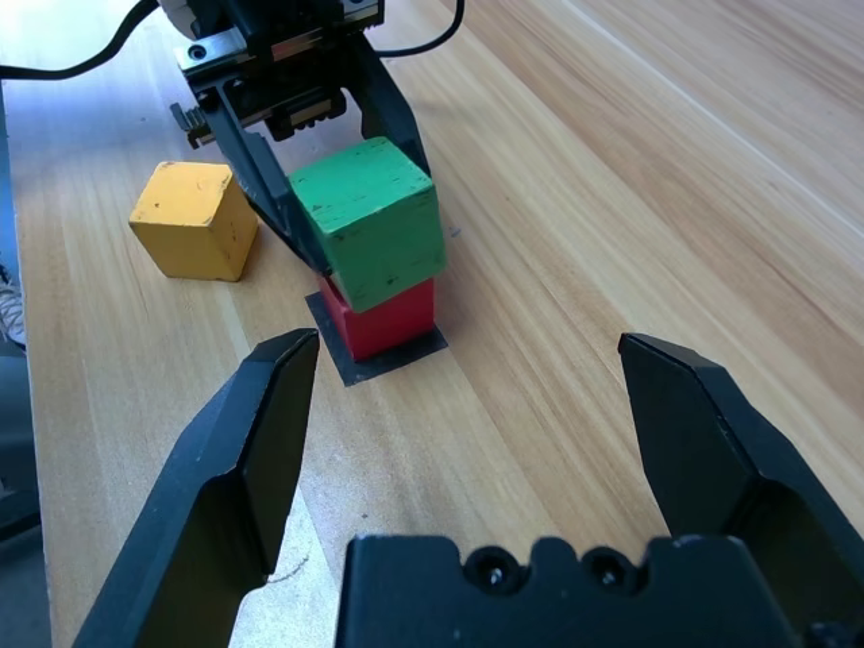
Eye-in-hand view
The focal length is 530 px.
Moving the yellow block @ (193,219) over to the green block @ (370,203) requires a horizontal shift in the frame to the right.
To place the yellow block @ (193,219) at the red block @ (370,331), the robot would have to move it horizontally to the right in the image.
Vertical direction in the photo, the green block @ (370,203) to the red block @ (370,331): down.
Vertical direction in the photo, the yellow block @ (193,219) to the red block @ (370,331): down.
